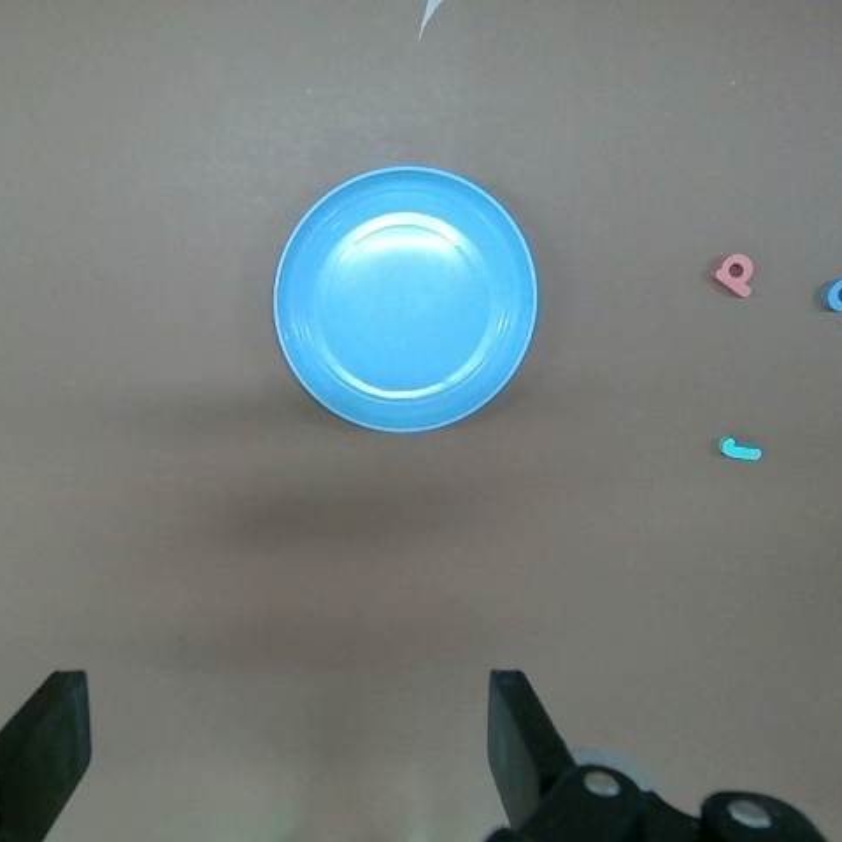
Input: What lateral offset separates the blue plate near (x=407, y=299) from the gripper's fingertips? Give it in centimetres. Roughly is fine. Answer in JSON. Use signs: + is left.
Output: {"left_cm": -7}
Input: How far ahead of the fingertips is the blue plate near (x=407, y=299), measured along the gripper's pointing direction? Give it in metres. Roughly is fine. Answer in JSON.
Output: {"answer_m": 0.38}
